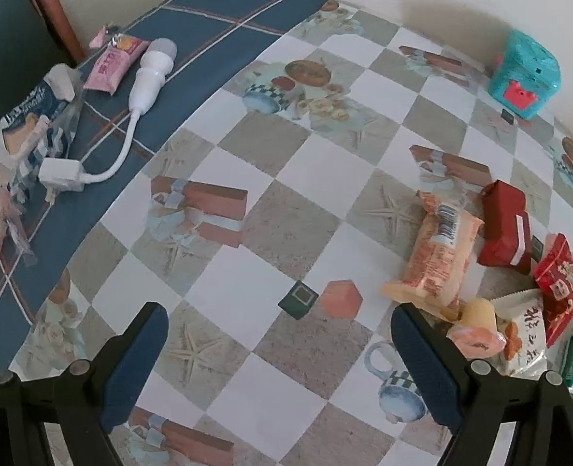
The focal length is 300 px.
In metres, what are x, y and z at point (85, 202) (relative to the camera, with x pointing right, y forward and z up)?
(-0.201, 0.247, 0.029)

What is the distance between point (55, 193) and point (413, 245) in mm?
345

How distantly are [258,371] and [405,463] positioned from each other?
14.4 cm

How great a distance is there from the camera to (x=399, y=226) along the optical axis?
0.768 feet

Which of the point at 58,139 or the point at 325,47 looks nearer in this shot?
the point at 58,139

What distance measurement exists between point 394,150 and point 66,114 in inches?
14.24

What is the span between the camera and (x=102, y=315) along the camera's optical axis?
0.211 meters

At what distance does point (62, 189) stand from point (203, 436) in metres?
0.267

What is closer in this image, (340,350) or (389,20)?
(340,350)

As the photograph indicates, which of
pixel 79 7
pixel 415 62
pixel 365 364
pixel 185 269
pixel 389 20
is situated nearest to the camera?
pixel 365 364

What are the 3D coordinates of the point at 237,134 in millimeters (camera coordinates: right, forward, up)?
(-46, 268, 93)

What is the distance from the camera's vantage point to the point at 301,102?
28.0 cm

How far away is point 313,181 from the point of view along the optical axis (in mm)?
249

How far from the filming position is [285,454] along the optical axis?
0.175 meters

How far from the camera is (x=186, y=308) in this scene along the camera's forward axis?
0.705 feet

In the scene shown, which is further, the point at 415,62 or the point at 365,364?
the point at 415,62

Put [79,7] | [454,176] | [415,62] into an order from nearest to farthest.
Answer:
[454,176], [415,62], [79,7]

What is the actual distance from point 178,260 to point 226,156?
0.102m

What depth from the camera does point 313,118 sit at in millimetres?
272

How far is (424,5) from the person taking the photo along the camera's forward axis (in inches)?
11.59

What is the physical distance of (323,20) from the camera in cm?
33.5

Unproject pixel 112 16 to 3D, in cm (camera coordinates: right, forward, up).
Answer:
(-56.8, 65.3, 70.9)

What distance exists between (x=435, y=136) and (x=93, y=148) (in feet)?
1.204
